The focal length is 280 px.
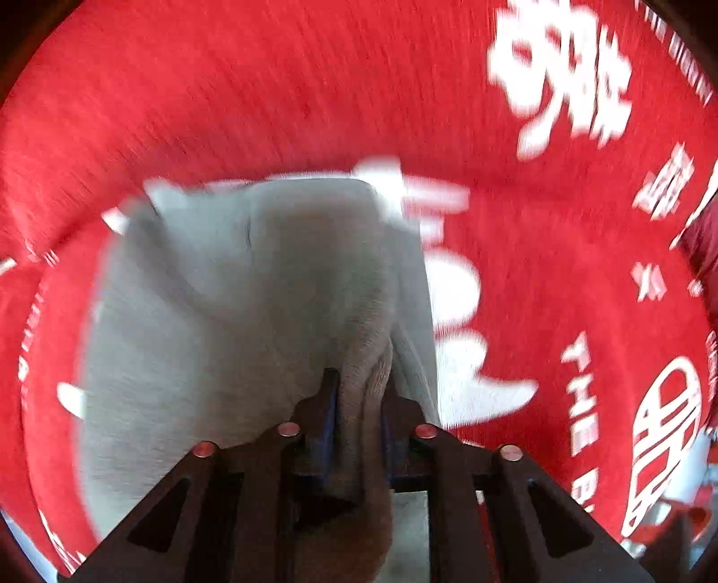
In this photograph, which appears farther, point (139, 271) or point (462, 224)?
point (462, 224)

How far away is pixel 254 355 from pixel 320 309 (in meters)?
0.05

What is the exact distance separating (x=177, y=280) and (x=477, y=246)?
0.772ft

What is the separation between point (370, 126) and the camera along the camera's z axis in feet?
0.47

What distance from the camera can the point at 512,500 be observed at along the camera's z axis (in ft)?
0.14

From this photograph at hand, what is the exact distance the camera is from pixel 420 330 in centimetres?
16.7

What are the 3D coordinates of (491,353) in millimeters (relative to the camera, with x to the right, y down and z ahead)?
(91, 33, 177)

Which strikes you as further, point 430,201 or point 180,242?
point 430,201

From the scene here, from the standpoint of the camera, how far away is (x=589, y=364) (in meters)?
0.18

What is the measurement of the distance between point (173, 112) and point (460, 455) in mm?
205

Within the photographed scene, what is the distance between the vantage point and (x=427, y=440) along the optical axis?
0.07 metres

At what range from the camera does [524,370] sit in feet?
0.57

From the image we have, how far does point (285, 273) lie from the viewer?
6.44 inches

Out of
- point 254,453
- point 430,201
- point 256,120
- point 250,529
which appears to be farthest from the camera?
point 430,201

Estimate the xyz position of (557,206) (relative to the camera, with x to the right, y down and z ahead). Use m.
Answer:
(0.223, -0.113, 0.242)

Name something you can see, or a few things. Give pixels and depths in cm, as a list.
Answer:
- grey knit garment [234,323]: 15.4 cm

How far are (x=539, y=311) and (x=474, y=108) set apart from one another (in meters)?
0.16

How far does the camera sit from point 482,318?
0.616ft
